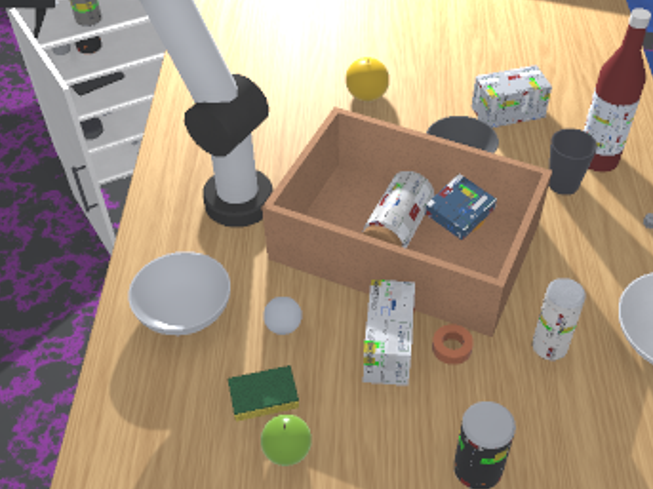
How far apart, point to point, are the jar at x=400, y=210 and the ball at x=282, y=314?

26 centimetres

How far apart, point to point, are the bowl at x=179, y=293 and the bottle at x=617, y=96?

78 centimetres

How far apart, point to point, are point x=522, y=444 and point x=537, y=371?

12 centimetres

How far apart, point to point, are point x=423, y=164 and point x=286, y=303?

36 centimetres

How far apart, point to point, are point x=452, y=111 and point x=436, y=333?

54 centimetres

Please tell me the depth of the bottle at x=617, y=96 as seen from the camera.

138 centimetres

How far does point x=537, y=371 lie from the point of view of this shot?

123 centimetres

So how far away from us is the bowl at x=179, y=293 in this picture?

133 centimetres

